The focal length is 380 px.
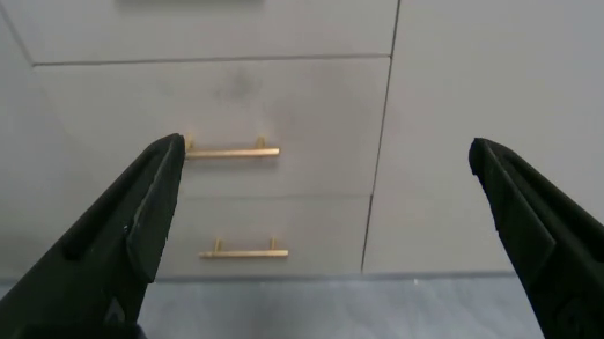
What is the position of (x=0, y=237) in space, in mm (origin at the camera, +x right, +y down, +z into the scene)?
(-563, 127, 713)

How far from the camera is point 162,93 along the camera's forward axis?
0.481m

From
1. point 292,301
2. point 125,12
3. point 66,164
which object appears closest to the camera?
point 125,12

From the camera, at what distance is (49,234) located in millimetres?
706

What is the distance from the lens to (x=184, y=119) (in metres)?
0.513

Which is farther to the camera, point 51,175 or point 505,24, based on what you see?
point 51,175

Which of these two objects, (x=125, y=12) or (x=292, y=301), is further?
(x=292, y=301)

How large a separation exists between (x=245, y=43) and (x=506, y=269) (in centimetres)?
72.5

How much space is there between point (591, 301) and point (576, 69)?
536mm

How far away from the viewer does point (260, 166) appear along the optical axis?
0.583m

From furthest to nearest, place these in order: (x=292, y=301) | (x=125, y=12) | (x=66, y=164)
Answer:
(x=292, y=301) → (x=66, y=164) → (x=125, y=12)

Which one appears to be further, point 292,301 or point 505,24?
point 292,301

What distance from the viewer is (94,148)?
0.548 m

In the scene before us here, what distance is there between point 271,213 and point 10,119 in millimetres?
402

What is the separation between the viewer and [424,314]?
787mm

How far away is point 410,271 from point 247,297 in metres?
0.357

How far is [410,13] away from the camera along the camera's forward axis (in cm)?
42.8

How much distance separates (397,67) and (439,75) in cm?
5.9

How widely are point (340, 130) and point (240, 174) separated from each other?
173mm

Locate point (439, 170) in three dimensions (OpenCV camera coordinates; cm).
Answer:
(21.8, 0.1, 61.1)

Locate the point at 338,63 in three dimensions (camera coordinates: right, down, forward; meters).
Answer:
(0.044, -0.131, 0.465)

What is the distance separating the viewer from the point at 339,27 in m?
0.434

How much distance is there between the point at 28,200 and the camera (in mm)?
633
